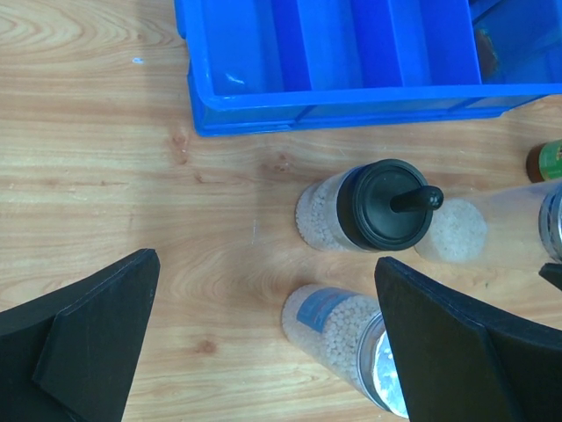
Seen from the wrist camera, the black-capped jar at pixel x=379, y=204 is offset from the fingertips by 2.8 inches to the right.
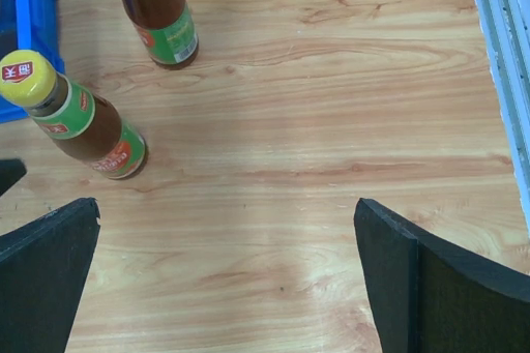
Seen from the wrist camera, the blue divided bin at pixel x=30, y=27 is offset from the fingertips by 7.2 inches to the left.
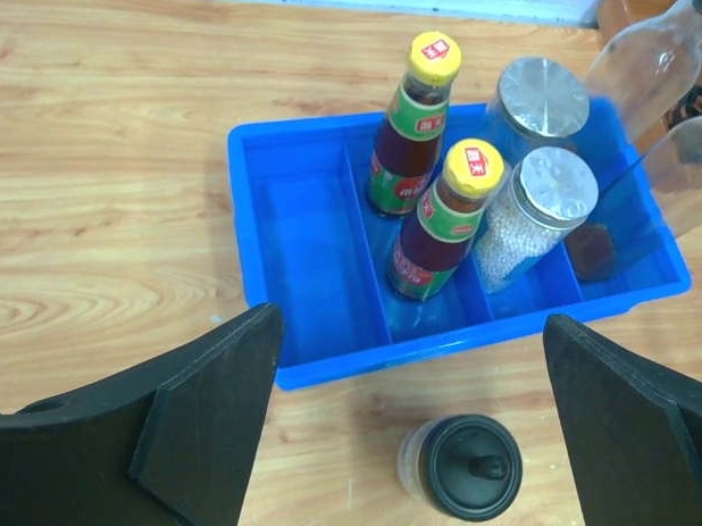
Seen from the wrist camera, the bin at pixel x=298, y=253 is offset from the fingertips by 4.1 inches to the left.
